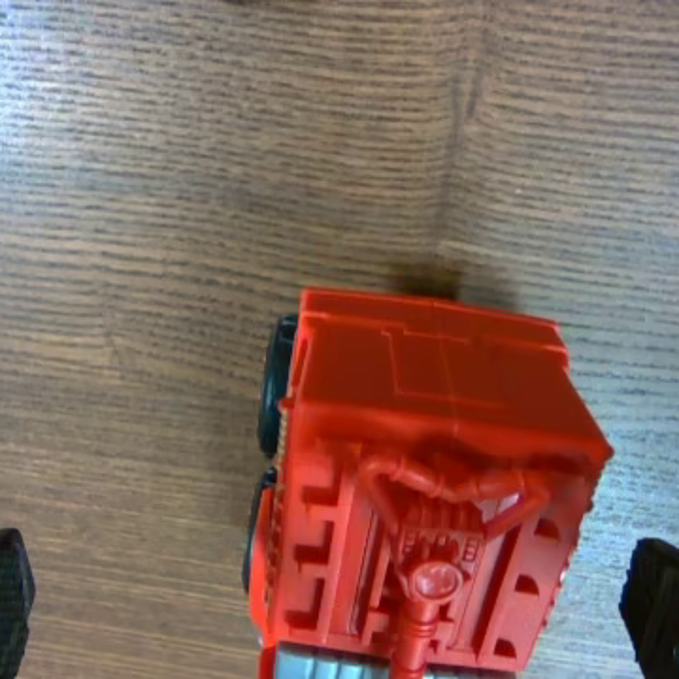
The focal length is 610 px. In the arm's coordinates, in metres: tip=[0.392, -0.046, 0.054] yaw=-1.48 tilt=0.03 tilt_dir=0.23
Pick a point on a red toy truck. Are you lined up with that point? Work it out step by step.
Red toy truck: at (438, 449)
Where the gripper would land: (336, 562)
Error right in the image: about 0.014 m
Error up in the image: about 0.022 m
Image right, in the arm's axes = (cos(yaw), sin(yaw)) = (cos(-1.48), sin(-1.48)) = (0.091, -0.996)
Image up, in the arm's axes = (-sin(yaw), cos(yaw)) = (0.996, 0.091)
Move = error right * image right + error up * image up = 0.014 * (0.091, -0.996) + 0.022 * (0.996, 0.091) = (0.023, -0.012) m
Goal = tip + move = (0.392, -0.046) + (0.023, -0.012) = (0.415, -0.058) m
Distance to move = sqrt(0.023^2 + (-0.012)^2) = 0.026 m
Lined up (within 0.02 m)? 0.026 >= 0.02, so no
